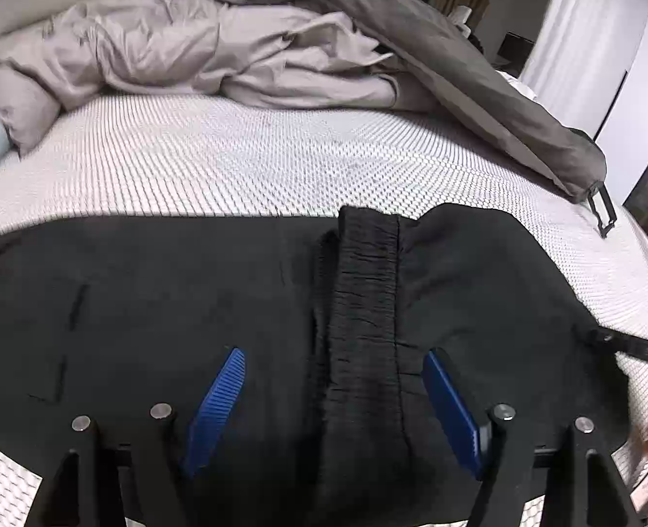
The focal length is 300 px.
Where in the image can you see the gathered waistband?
(367, 316)

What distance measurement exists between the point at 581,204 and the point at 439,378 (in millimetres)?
692

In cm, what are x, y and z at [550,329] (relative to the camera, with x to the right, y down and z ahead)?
(20.0, 5.6, 20.8)

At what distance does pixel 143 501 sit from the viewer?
3.7 cm

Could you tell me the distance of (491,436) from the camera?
0.06 m

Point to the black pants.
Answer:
(171,306)

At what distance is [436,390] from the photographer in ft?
0.30

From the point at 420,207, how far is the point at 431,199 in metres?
0.03

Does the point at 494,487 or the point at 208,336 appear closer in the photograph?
the point at 494,487

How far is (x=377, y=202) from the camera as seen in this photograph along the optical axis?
303 millimetres

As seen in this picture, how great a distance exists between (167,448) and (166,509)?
20 millimetres

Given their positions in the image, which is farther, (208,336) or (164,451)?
(208,336)

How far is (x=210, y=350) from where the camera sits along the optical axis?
0.551 ft

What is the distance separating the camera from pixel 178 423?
2.55 inches

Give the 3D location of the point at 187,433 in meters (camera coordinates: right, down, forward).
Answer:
(-0.035, 0.042, 0.062)

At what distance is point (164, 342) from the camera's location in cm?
16.5

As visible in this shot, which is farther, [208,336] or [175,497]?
[208,336]

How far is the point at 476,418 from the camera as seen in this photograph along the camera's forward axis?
0.07 m

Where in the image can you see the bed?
(254, 169)

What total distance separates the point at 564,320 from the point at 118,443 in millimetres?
327
